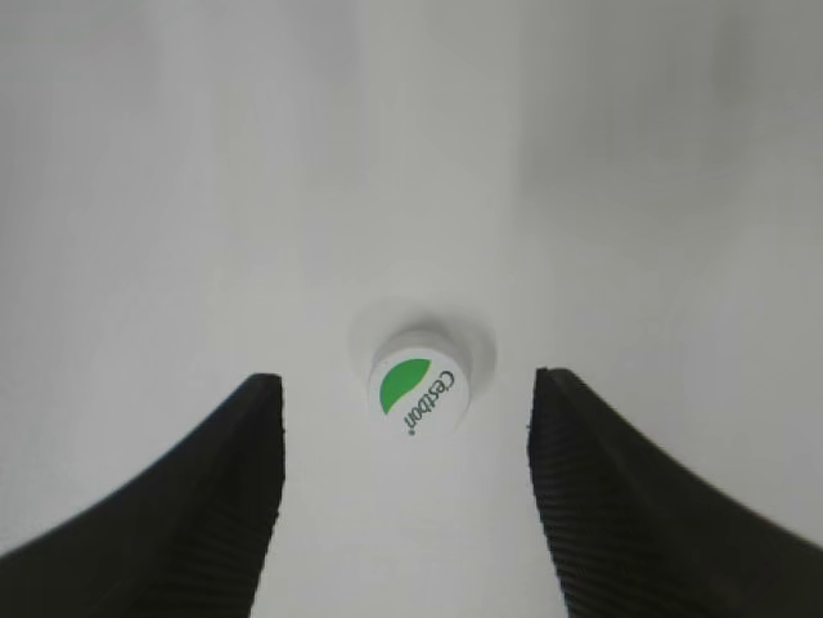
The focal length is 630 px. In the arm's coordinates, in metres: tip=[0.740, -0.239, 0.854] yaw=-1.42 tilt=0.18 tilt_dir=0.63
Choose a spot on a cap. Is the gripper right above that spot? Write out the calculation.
Cap: at (419, 384)
Spot straight below the gripper: (428, 282)
Gap right in the picture ≈ -0.001 m
Gap up in the picture ≈ -0.026 m
Picture right, in the arm's axes = (cos(yaw), sin(yaw)) = (cos(-1.42), sin(-1.42)) = (0.150, -0.989)
Picture up, in the arm's axes = (-sin(yaw), cos(yaw)) = (0.989, 0.150)
Move = gap right × picture right + gap up × picture up = -0.001 × (0.150, -0.989) + (-0.026) × (0.989, 0.150) = (-0.026, -0.003) m
Target = tip + move = (0.740, -0.239) + (-0.026, -0.003) = (0.714, -0.242) m
Distance to move = √((-0.026)² + (-0.003)²) = 0.026 m
Lined up (within 0.02 m)? 0.026 ≥ 0.02, so no
